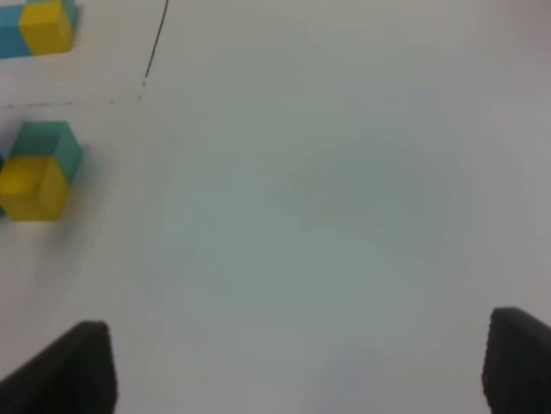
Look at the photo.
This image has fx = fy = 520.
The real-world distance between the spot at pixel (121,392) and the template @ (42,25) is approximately 33.0 centimetres.
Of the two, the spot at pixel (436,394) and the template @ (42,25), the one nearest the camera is the spot at pixel (436,394).
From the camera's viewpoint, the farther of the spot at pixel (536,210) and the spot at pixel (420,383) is the spot at pixel (536,210).
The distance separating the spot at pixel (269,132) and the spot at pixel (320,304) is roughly 14.9 centimetres.
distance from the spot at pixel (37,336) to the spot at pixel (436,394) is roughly 22.9 centimetres
